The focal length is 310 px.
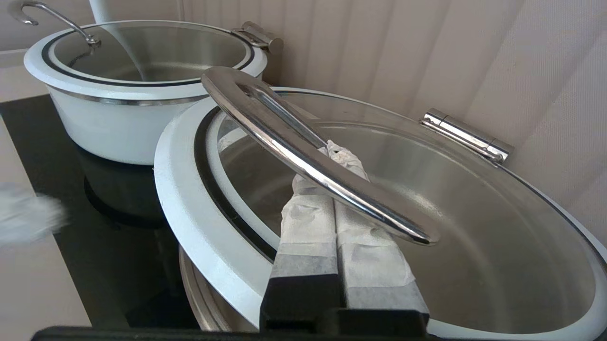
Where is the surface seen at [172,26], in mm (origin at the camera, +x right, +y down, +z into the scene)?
(-245, -271, 564)

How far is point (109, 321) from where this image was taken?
10.76 inches

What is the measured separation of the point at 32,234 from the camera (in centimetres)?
15.2

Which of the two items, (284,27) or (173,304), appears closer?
(173,304)

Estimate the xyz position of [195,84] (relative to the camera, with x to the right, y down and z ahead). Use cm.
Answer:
(-14.1, -11.2, 39.2)

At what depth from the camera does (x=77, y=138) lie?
44.9 cm

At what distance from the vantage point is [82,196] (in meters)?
0.390

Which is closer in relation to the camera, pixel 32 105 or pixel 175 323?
pixel 175 323

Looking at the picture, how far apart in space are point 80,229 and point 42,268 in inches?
2.10

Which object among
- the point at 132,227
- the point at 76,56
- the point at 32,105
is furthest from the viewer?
the point at 32,105

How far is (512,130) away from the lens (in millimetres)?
367

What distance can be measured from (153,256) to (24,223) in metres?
0.193

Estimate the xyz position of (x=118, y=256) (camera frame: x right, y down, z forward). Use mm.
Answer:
(-201, 92, 327)

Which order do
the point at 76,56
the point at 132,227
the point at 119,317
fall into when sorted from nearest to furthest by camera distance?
1. the point at 119,317
2. the point at 132,227
3. the point at 76,56

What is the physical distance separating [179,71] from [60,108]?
226 millimetres

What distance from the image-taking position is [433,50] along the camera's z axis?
15.85 inches

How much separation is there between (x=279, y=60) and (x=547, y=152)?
0.485 meters

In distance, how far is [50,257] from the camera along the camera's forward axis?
1.046ft

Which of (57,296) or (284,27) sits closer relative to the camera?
(57,296)

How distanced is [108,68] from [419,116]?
1.720 feet

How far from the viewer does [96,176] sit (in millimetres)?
421

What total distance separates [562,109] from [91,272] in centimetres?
52.3

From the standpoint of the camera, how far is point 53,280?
0.980 feet
